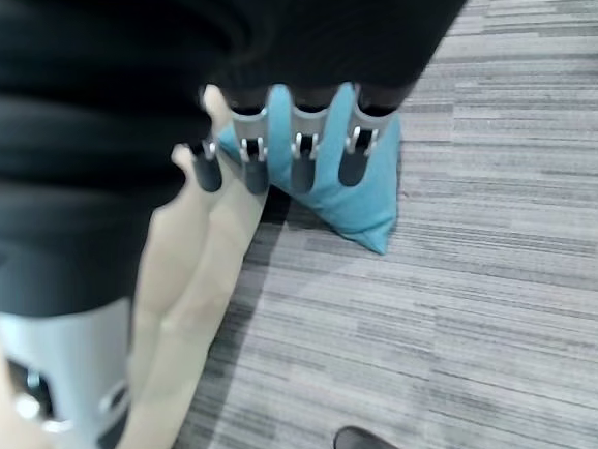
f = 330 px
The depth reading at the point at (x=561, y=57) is 0.781 m.
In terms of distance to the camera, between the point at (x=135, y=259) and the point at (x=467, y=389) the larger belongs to the point at (x=467, y=389).
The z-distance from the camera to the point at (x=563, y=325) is 0.524 m.
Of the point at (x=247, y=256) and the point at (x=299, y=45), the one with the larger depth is the point at (x=247, y=256).
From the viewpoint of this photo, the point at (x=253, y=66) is 0.078 m away.
